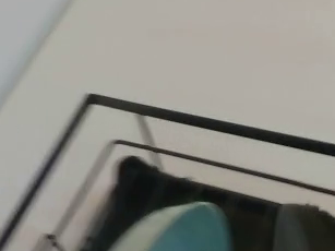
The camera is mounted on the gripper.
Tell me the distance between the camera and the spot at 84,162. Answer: Around 0.595 metres.
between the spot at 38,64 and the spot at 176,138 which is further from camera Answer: The spot at 38,64.
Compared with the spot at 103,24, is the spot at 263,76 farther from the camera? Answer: No.
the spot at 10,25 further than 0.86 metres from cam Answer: No.
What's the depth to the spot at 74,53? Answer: Around 0.679 metres.
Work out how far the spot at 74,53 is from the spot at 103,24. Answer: Around 0.044 metres.
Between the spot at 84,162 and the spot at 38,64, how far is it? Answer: Around 0.149 metres.
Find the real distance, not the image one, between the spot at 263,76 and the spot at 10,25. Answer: Around 0.247 metres.
